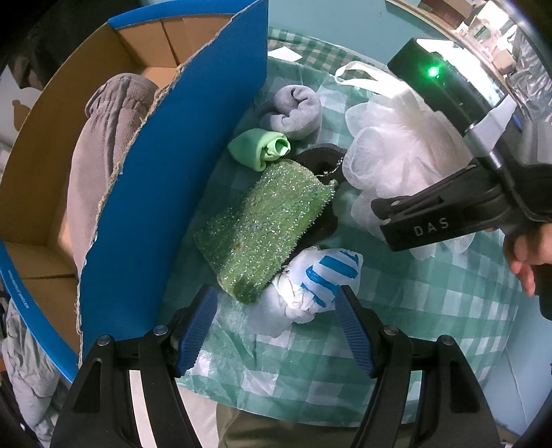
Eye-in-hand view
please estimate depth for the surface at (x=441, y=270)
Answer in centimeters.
about 18.2 centimeters
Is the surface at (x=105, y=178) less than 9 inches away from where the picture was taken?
yes
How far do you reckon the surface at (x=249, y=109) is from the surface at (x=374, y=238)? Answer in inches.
about 7.1 inches
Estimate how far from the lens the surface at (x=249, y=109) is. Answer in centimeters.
about 19.2 centimeters
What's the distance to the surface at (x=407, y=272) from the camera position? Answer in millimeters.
about 180 millimeters
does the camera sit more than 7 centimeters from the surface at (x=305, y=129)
yes
